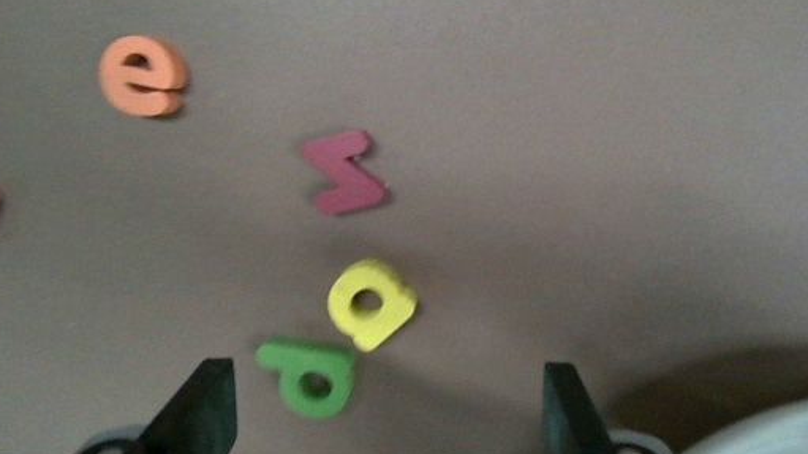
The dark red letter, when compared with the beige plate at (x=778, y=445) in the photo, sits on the left.
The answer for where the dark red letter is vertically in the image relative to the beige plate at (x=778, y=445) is up.
